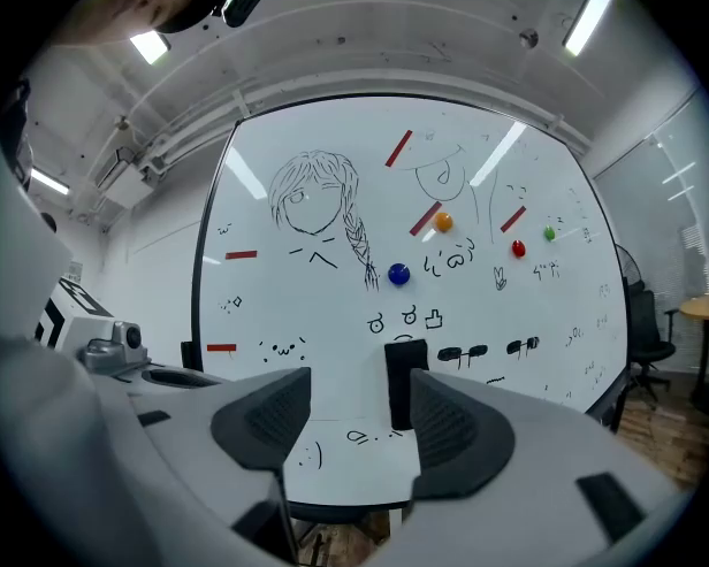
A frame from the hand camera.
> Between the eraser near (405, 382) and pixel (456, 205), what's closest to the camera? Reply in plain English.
That's the eraser near (405, 382).
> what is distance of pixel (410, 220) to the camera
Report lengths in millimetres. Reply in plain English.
It's about 250 mm away.
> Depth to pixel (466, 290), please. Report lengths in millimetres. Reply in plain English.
Maybe 227 mm.
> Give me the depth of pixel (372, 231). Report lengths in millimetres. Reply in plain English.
I'd estimate 249 mm.
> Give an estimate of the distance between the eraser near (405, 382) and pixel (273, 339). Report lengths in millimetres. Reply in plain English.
Somewhere around 184 mm.
